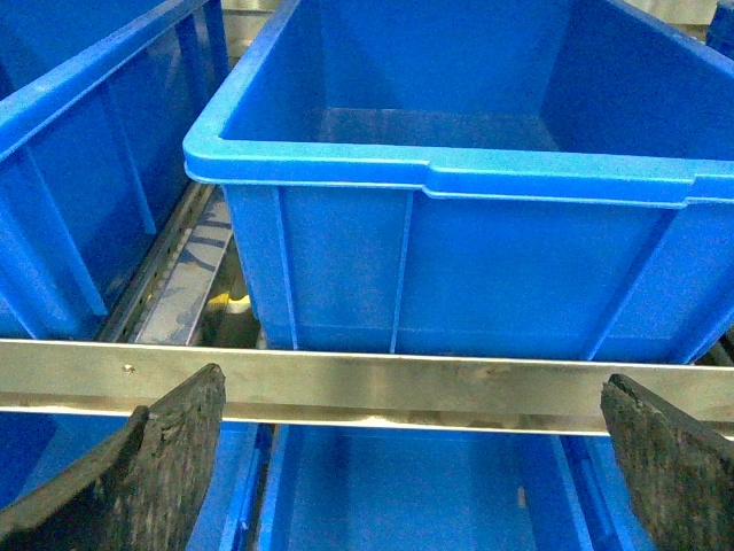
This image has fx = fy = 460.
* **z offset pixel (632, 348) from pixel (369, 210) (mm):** 78
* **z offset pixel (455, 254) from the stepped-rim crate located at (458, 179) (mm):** 47
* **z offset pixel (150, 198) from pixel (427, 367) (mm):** 124
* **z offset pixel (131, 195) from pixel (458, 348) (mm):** 63
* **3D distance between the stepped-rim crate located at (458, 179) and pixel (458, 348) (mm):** 144
